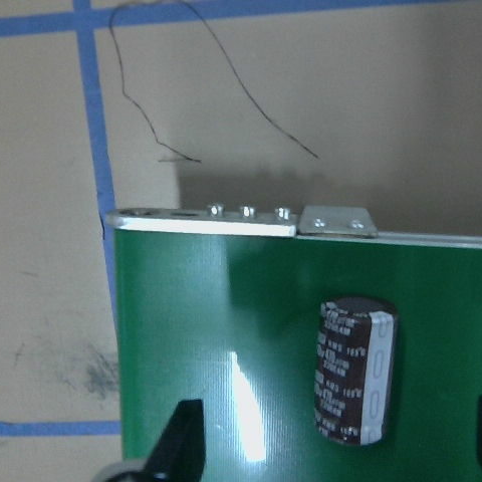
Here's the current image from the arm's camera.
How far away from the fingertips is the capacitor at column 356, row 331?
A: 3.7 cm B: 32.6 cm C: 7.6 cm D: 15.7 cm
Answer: A
